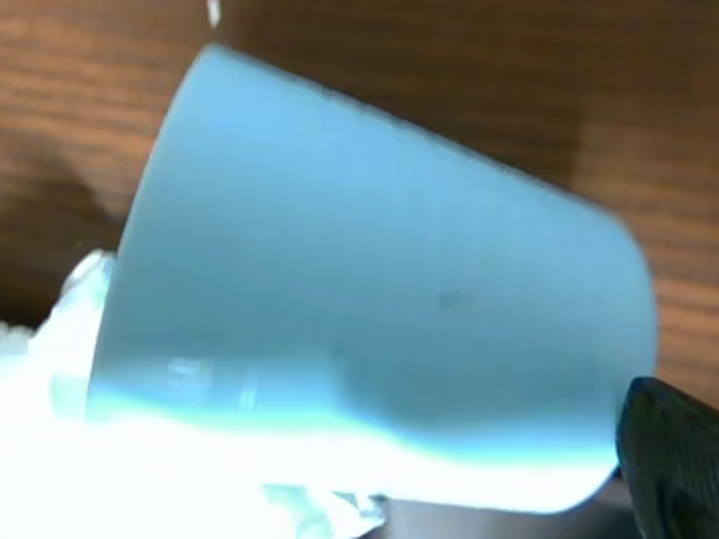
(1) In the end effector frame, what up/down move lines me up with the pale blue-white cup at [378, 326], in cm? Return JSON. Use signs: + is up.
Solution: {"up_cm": 1.7}
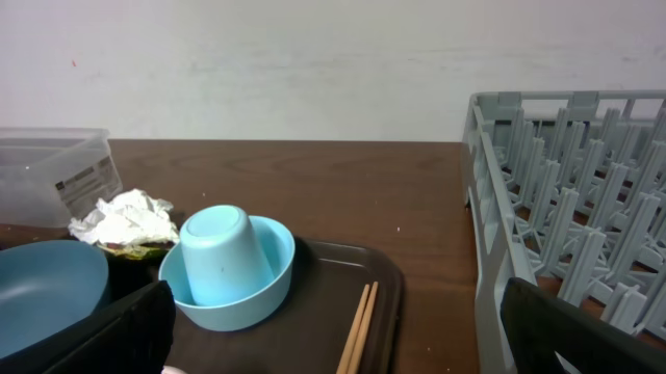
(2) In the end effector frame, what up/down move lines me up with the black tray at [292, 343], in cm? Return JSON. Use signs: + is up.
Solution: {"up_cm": -16.0}
